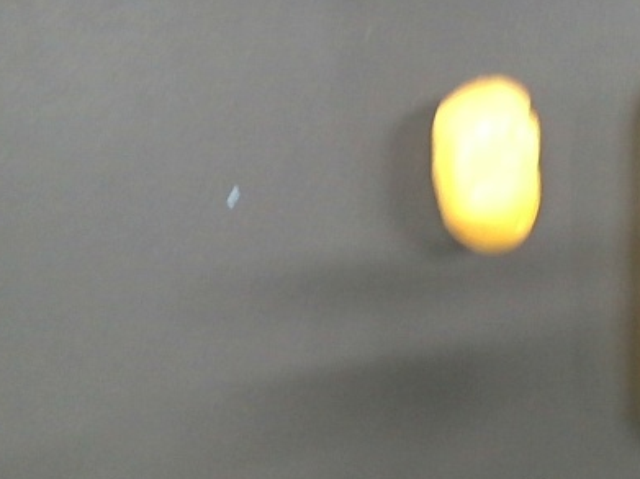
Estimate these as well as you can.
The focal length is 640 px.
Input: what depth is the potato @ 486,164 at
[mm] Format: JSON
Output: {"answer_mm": 341}
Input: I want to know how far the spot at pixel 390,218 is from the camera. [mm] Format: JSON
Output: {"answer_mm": 386}
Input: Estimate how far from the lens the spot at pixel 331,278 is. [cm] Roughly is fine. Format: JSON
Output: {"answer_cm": 39}
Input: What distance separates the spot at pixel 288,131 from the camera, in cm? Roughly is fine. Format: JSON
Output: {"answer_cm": 37}
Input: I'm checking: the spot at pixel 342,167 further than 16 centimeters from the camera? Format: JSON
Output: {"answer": true}
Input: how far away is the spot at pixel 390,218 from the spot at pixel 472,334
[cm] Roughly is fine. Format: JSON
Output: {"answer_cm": 9}
